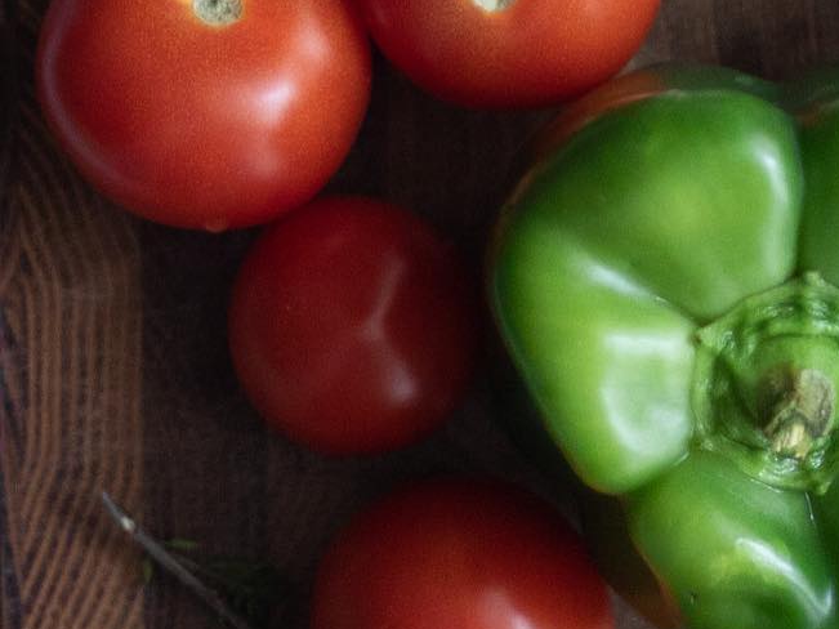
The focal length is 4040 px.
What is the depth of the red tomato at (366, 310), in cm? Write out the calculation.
Endpoints: (352, 197), (352, 453)
True size ~ 4.0 cm
Size in the image = 453 - 197 = 256 px
Depth = focal length * true size / size in the image = 4040 * 4.0 / 256 = 63.1 cm
